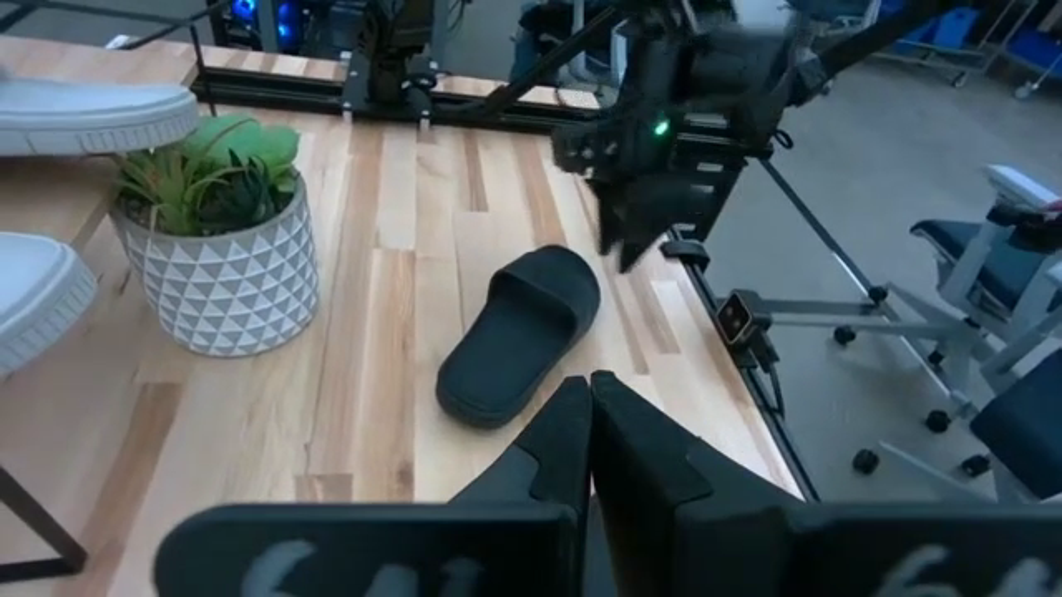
If the image were rotated a full 360 degrees, which side would the potted green plant be on, right or left? Answer: left
To slide the potted green plant until it touches the free black slide, which way, right or left, must the potted green plant be pushed as seen in the image? Answer: right
